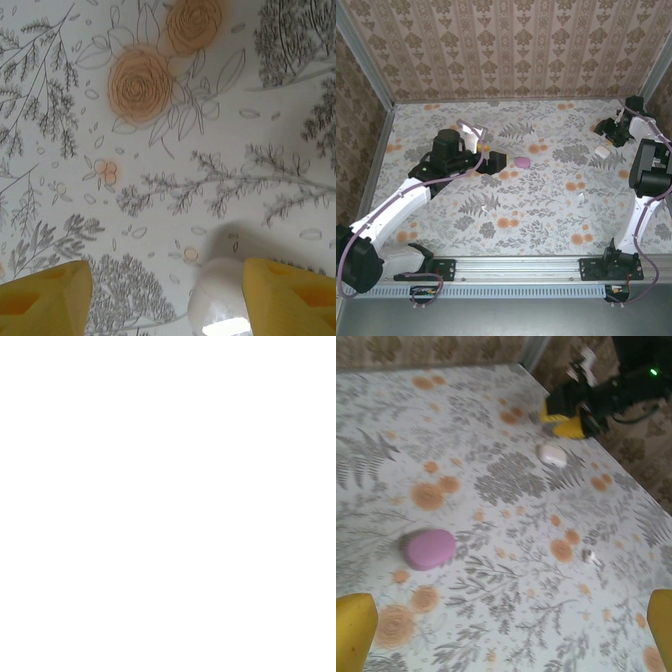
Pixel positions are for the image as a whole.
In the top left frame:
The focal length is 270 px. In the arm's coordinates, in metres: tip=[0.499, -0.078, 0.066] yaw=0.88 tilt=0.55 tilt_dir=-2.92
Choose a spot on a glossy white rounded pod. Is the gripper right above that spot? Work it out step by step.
Glossy white rounded pod: pixel (217, 301)
Going straight down, the gripper lands at: (209, 227)
Gap right in the image ≈ 0.010 m
Gap up in the image ≈ -0.025 m
Image right, in the arm's axes = (cos(yaw), sin(yaw)) = (cos(0.88), sin(0.88)) = (0.637, 0.771)
Image up, in the arm's axes = (-sin(yaw), cos(yaw)) = (-0.771, 0.637)
Move = gap right × image right + gap up × image up = 0.010 × (0.637, 0.771) + (-0.025) × (-0.771, 0.637) = (0.026, -0.008) m
Goal = tip + move = (0.499, -0.078) + (0.026, -0.008) = (0.525, -0.086) m
Length of the move = √(0.026² + (-0.008)²) = 0.027 m
Lined up (within 0.02 m)? 0.027 ≥ 0.02, so no
